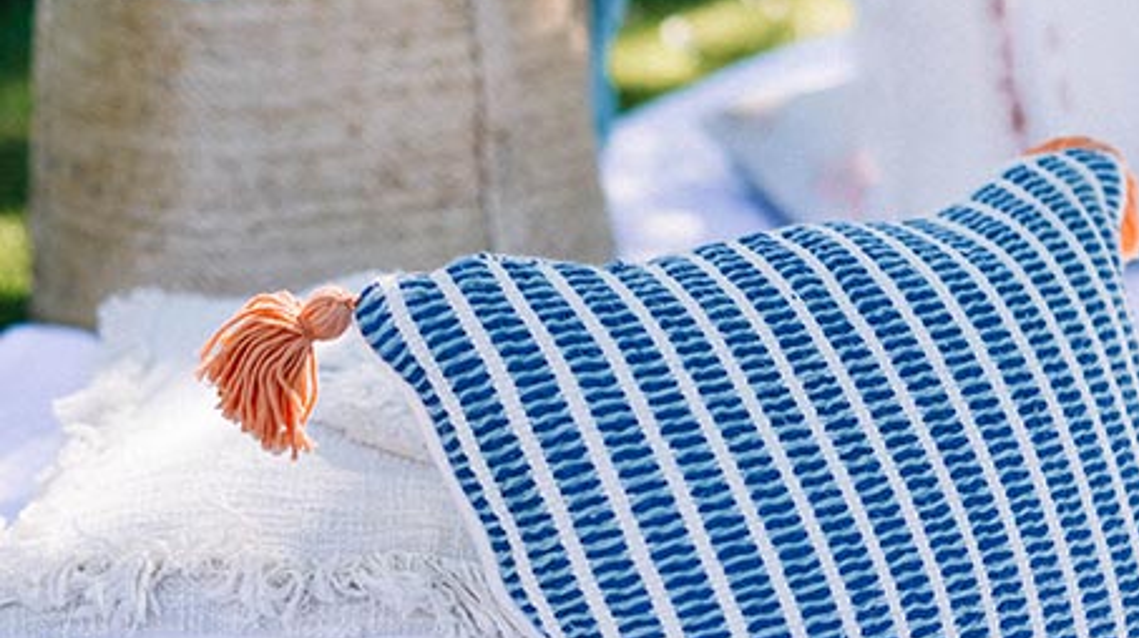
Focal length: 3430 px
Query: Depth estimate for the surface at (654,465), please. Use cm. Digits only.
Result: 180
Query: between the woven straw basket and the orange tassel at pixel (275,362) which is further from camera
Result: woven straw basket
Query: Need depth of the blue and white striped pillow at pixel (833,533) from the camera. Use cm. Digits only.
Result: 181
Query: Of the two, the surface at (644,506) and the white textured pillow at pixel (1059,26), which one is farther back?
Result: white textured pillow at pixel (1059,26)
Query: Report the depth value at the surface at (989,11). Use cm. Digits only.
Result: 251
